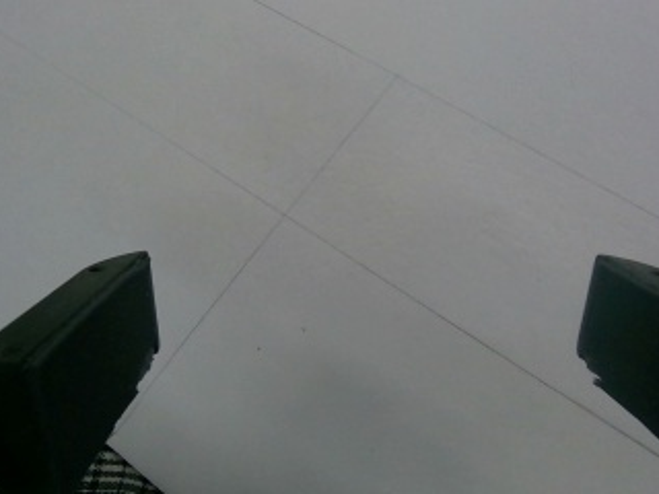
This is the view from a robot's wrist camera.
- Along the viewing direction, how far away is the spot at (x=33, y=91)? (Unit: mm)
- That's 215 millimetres.
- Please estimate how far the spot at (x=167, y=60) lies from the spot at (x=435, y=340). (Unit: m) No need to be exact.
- About 0.19 metres, straight-line.
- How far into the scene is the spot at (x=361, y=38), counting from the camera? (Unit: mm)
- Roughly 232 millimetres.
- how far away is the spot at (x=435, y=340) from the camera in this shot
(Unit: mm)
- 180 millimetres.
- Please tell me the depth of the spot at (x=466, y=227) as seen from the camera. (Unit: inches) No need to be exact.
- 8 inches or so.
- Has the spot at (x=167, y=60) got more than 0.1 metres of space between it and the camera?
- Yep
